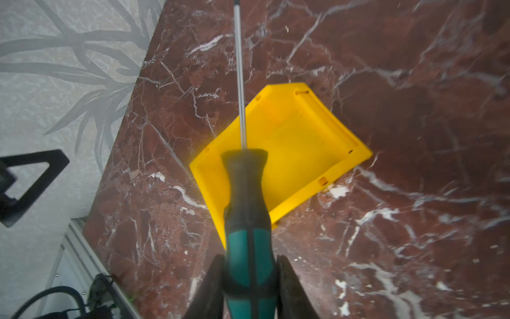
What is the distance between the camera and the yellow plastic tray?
10.0 in
